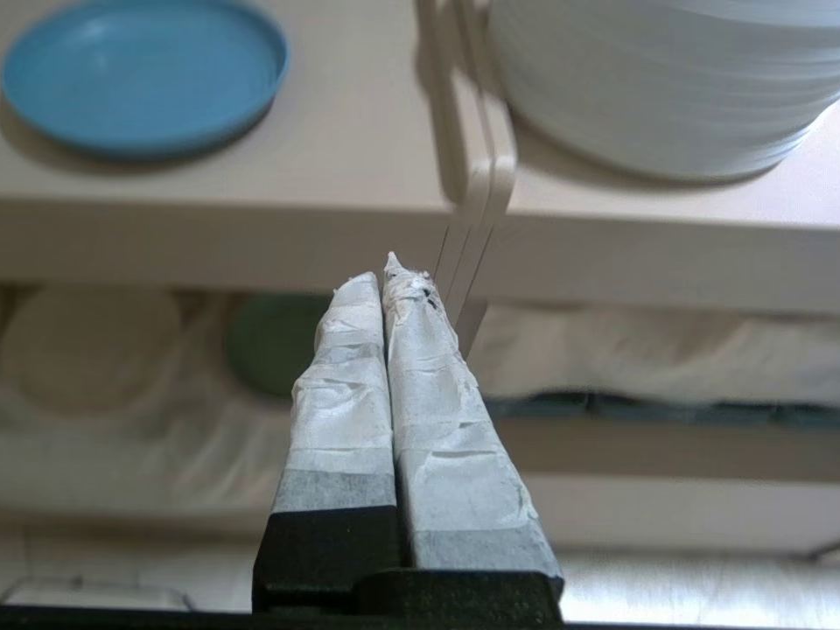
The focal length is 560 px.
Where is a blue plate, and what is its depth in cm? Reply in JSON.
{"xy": [143, 77], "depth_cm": 41.5}
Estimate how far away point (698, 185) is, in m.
0.375
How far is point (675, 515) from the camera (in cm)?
89.7
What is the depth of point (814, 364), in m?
0.727
